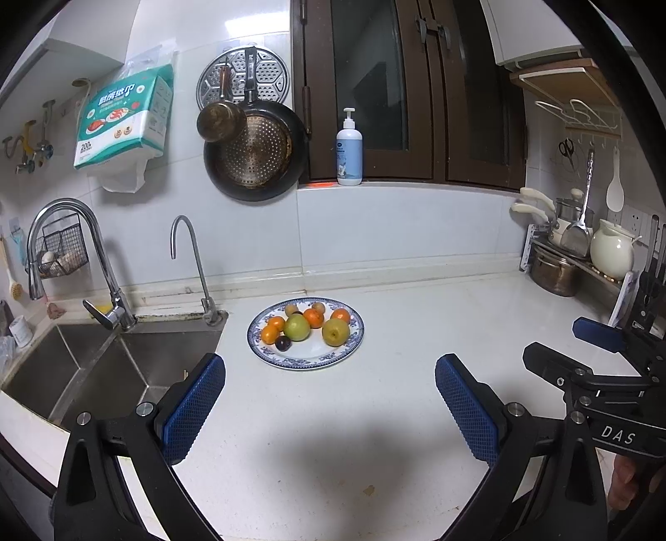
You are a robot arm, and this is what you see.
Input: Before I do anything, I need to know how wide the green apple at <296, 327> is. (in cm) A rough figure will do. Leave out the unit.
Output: 5
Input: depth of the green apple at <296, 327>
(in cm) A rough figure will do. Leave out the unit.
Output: 44
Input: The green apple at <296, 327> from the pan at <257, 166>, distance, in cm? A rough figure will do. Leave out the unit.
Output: 33
